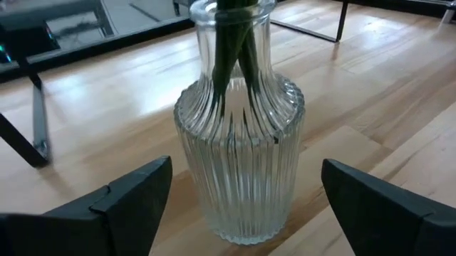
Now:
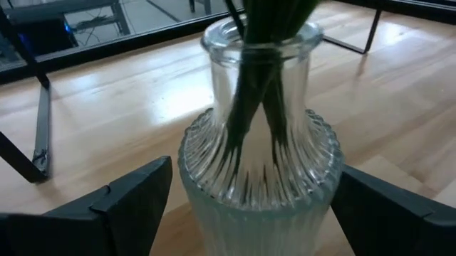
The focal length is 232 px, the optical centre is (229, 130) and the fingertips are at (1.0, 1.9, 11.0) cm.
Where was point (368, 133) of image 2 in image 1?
[336, 108]
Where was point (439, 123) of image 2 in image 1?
[398, 96]
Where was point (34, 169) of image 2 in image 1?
[36, 154]
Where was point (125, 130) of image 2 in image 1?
[118, 119]
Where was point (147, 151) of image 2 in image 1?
[139, 135]
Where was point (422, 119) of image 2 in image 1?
[384, 93]
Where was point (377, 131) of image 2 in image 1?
[344, 106]
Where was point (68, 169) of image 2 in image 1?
[66, 155]
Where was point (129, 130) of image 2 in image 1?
[121, 119]
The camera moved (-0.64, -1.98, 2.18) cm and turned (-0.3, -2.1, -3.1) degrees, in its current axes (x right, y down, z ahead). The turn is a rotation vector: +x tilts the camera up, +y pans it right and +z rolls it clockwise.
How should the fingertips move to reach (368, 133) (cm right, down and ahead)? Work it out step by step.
Same point in image 1: (336, 108)
Lens distortion: small
Corrected for the turn = (336, 108) rotated by (0.3, 2.1, 3.1) degrees = (348, 113)
Shift in x = 348 − 368 = -20 px
Pixels from centre = 348 − 229 = 119 px
Depth = (focal length × move right − pixels from centre × move ahead) ÷ shift = (232 × (-0.64) − 119 × 2.18) ÷ (-20) = (-148.48 − 259.42) ÷ (-20) = -407.9 ÷ (-20) = 20.4 cm
Right of the camera = (x − centre x) × depth ÷ focal length = (368 − 229) × 20.4 ÷ 232 = 12.2 cm
Down from the camera = (y − centre y) × depth ÷ focal length = (133 − 130) × 20.4 ÷ 232 = 0.3 cm
From the fingertips = (right, down, depth) − fingertips = (12.2, 0.3, 20.4) − (1.0, 1.9, 11.0) = (11.2, -1.6, 9.4) cm
Would the fingertips close on that exact spot? no
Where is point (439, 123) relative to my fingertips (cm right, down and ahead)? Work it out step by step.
Same point in image 1: (398, 96)
Lens distortion: small
Corrected for the turn = (398, 96) rotated by (0.3, 2.1, 3.1) degrees = (413, 103)
Shift in x = 413 − 439 = -26 px
Pixels from centre = 413 − 229 = 184 px
Depth = (focal length × move right − pixels from centre × move ahead) ÷ shift = (232 × (-0.64) − 184 × 2.18) ÷ (-26) = (-148.48 − 401.12) ÷ (-26) = -549.6 ÷ (-26) = 21.1 cm
Right of the camera ≈ 19.4 cm
Down from the camera ≈ -0.6 cm
From the fingertips = (right, down, depth) − fingertips = (19.4, -0.6, 21.1) − (1.0, 1.9, 11.0) = (18.4, -2.5, 10.1) cm
Would the fingertips close on that exact spot? no
